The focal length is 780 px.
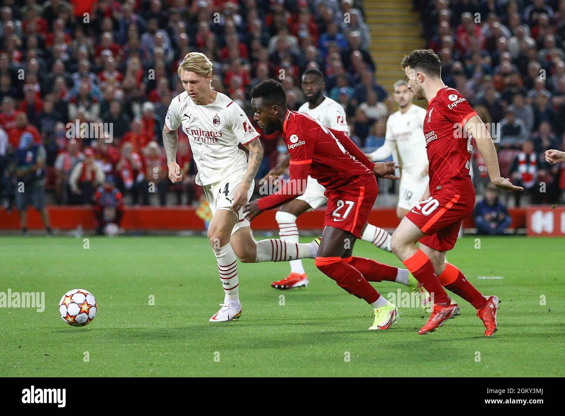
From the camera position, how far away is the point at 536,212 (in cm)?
1662

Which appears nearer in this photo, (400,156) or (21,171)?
(400,156)

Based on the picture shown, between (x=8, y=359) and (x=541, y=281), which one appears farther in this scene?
(x=541, y=281)

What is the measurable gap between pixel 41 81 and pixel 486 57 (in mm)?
11105

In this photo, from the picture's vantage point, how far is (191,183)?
1745cm

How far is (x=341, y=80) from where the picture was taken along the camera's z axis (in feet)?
59.4

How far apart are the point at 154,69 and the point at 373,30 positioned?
24.1 ft

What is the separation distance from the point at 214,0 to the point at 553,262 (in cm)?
1227

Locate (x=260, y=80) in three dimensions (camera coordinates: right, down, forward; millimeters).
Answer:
(-487, -2898, 17719)

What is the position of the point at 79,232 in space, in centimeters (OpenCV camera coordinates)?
(-449, 54, 1730)

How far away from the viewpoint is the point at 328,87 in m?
18.6

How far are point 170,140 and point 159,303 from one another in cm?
169

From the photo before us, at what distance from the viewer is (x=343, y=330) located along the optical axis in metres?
6.16

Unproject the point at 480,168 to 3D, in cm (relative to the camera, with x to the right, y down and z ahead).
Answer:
(421, -85, 1669)

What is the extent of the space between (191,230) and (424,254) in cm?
1210

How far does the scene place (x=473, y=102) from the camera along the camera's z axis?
1825 cm

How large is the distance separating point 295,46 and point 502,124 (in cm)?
537

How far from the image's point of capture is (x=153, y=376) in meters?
4.63

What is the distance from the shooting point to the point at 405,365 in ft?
16.0

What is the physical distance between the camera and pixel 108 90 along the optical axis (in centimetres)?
1761
